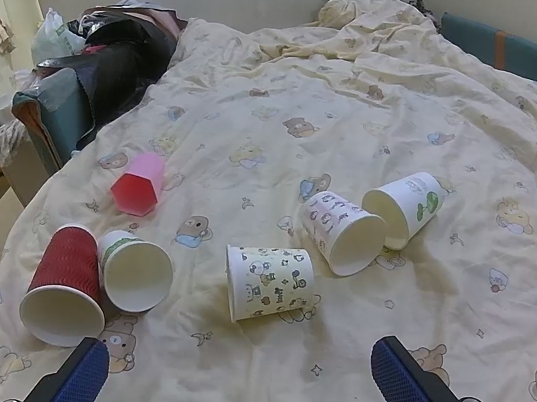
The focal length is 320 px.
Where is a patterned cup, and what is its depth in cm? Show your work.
Position in the image: (268, 279)
Edges: (228, 283), (313, 283)
Size in the image = 313 − 228 = 85 px
Real size ≈ 7.1 cm
Depth = focal length × real size ÷ size in the image = 320 × 7.1 ÷ 85 = 26.7 cm
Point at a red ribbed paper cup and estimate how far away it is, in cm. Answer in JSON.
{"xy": [60, 307], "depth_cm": 26.3}
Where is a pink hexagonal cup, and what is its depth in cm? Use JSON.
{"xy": [135, 193], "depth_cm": 41.1}
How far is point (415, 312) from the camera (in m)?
0.261
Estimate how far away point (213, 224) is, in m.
0.385
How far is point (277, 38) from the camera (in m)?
1.084
